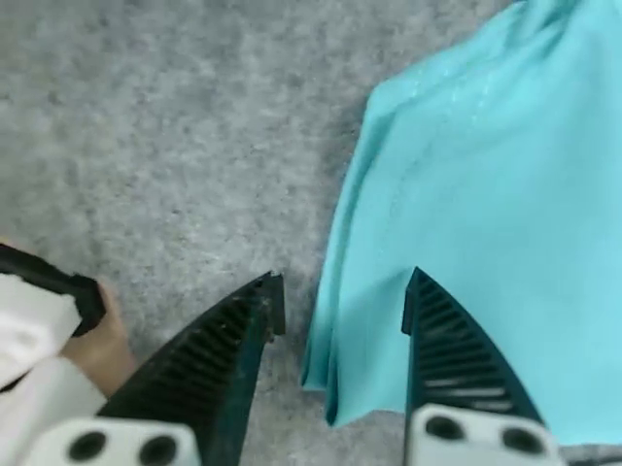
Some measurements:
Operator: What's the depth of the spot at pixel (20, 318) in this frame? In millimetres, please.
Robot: ~114 mm
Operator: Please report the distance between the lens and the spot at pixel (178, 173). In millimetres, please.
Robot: ~116 mm
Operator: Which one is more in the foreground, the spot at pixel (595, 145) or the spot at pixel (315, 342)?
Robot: the spot at pixel (595, 145)
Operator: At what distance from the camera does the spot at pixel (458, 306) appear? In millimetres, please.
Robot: ~106 mm
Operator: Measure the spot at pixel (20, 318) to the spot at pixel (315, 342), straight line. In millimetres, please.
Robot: ~80 mm
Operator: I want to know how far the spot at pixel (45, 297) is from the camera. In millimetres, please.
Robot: ~121 mm
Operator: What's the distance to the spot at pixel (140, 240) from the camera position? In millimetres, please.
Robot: ~123 mm
